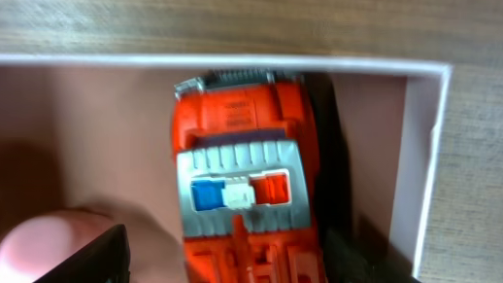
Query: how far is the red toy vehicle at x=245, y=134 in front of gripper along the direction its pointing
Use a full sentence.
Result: The red toy vehicle at x=245, y=134 lies ahead of the gripper tips, along the gripper axis, by 0.8 in.
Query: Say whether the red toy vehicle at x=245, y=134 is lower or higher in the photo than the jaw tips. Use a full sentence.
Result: In the photo, the red toy vehicle at x=245, y=134 appears higher than the jaw tips.
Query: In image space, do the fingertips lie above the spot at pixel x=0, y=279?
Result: Yes.
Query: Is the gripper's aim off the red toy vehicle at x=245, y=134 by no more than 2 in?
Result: Yes.
